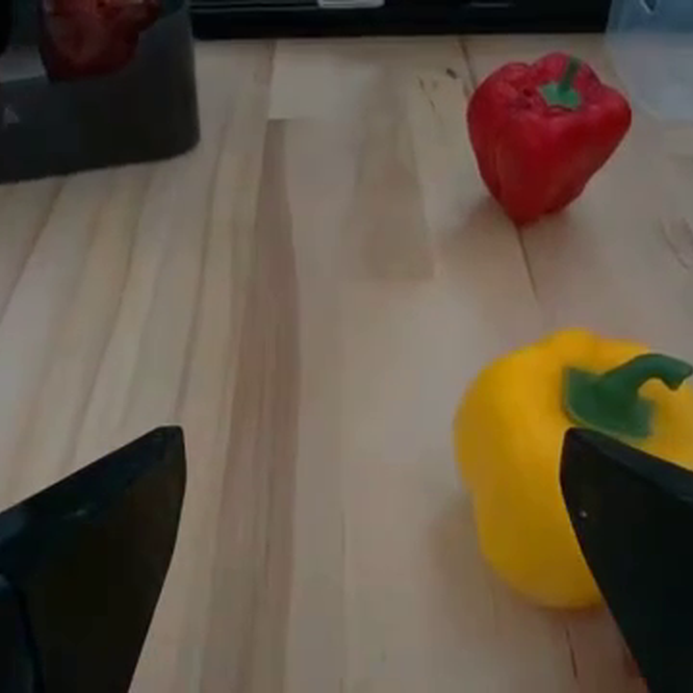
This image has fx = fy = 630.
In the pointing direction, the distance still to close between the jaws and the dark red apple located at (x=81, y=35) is 26 cm.
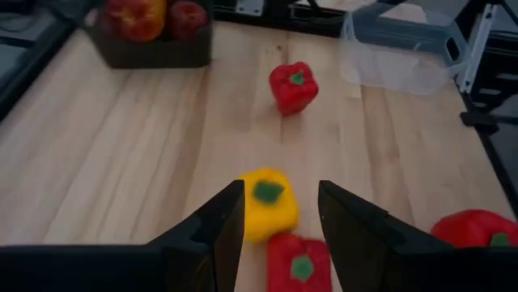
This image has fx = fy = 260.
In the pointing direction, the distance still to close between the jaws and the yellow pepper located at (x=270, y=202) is 13 cm.
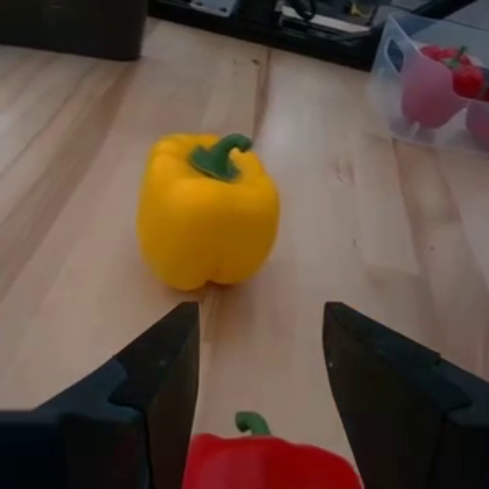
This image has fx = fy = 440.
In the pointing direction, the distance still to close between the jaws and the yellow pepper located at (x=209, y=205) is 10 cm.
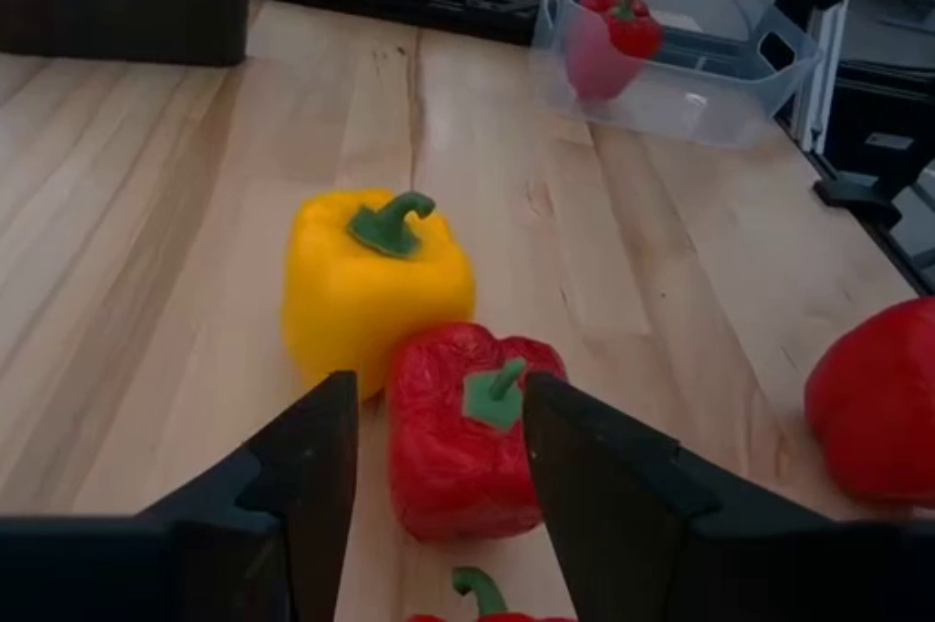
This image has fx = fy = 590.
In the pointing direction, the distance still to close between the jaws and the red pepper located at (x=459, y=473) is 4 cm.
